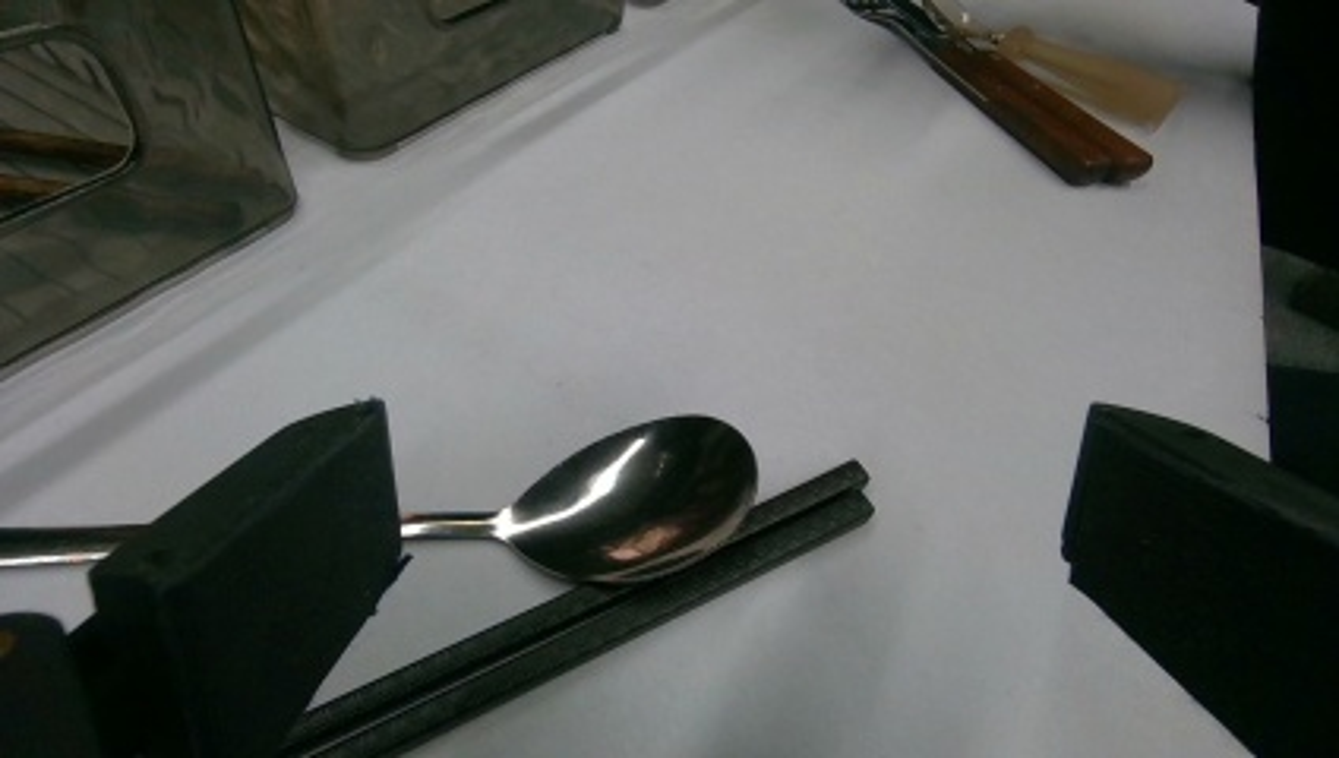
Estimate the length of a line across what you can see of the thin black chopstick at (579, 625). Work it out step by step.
Actual size ≈ 1.2 cm
Endpoints: (565, 595), (593, 655)
Apparent size = √((593 - 565)² + (655 - 595)²) = 66 px
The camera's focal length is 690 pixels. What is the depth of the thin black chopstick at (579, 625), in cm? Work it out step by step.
Distance from the camera = focal length · actual size / apparent size = 690 · 1.2 / 66 = 12.5 cm
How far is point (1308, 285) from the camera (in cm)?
112.4
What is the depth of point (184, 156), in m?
0.16
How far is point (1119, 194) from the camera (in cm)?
26.5
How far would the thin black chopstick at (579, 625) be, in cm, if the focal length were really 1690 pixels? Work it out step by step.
Distance from the camera = focal length · actual size / apparent size = 1690 · 1.2 / 66 = 30.7 cm
